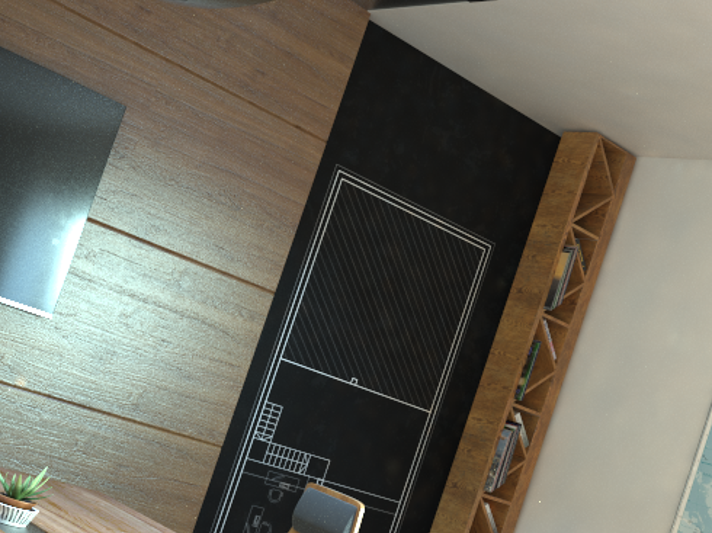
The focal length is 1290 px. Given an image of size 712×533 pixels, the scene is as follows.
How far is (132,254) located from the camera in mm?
7044

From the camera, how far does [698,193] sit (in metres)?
8.10

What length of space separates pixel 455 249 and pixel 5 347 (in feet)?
9.84

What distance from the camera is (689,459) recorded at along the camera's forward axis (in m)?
7.42

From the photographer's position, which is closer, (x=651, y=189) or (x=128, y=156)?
(x=128, y=156)

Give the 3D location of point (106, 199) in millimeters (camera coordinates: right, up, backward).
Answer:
(-1282, 336, -6937)

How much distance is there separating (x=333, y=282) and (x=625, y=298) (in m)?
1.92

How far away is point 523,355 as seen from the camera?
8.18 metres

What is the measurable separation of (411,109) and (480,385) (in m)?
1.82

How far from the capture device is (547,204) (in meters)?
8.49

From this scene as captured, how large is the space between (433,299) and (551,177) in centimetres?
115

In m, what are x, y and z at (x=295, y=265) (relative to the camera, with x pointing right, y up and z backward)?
(-0.35, 0.00, -7.74)

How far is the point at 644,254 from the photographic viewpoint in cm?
827

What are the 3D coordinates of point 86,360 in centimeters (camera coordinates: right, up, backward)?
(-141, -50, -695)

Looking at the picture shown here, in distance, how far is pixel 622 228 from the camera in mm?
8509

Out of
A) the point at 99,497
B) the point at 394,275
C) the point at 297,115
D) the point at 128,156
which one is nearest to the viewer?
the point at 99,497

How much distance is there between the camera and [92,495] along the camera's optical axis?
5.24 meters

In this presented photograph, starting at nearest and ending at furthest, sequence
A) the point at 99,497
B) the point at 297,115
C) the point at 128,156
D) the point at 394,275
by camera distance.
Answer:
the point at 99,497
the point at 128,156
the point at 297,115
the point at 394,275

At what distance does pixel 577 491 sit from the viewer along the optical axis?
8.01 m

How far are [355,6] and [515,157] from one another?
1604 millimetres

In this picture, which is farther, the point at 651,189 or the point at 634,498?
the point at 651,189

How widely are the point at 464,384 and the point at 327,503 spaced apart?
3.54 meters

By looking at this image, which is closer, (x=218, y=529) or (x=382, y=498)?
(x=218, y=529)
